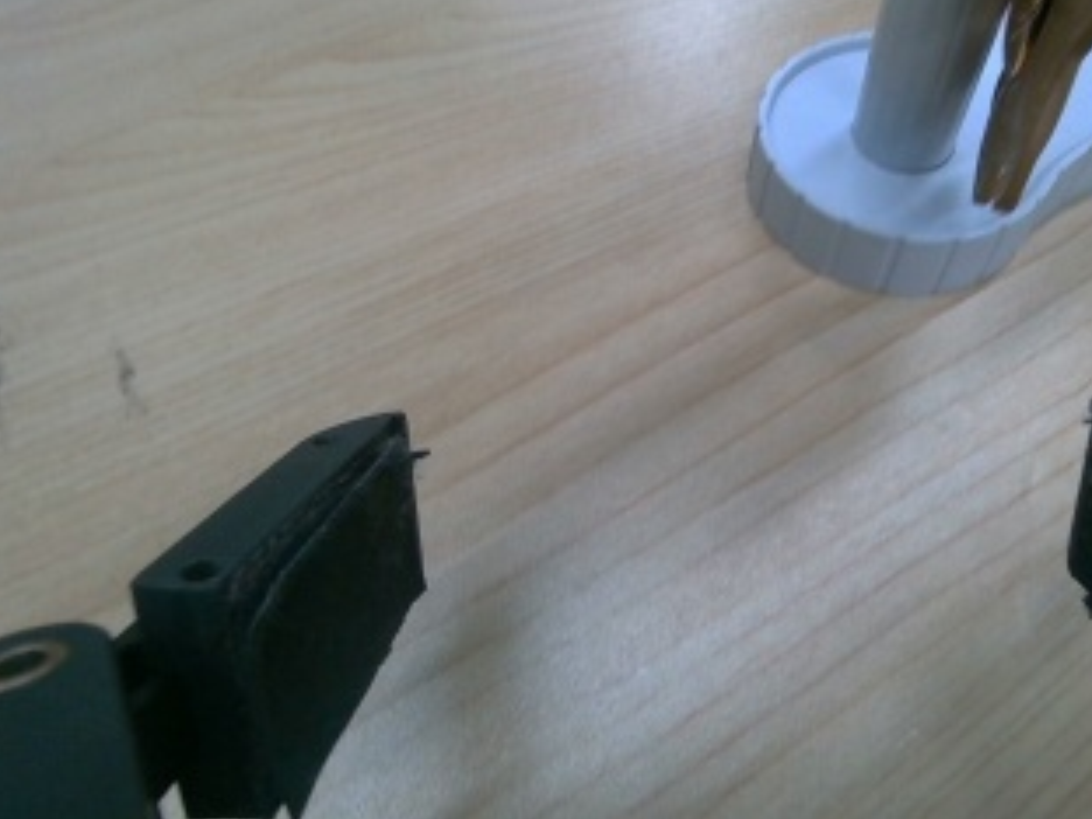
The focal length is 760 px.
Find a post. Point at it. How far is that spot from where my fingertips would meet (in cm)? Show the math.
Where the fingertips would meet: pixel (726, 453), depth ≈ 11.4 cm
Post: pixel (953, 29), depth ≈ 12.0 cm
Ahead = object depth − fingertip depth = 12.0 − 11.4 = 0.6 cm
Right of the fingertips ≈ 3.7 cm
Down from the fingertips ≈ -6.7 cm
Total distance = √(ahead² + right² + down²) = √(0.6² + 3.7² + (-6.7)²) = 7.7 cm
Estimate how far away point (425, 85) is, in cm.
17.3
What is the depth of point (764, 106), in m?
0.149
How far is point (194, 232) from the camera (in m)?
0.152
